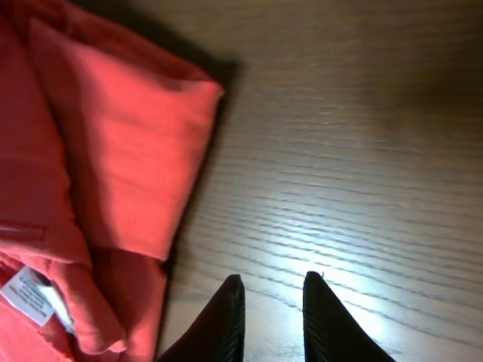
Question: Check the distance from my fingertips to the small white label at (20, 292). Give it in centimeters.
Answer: About 17.8 cm straight-line.

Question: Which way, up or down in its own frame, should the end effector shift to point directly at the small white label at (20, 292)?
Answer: Go down.

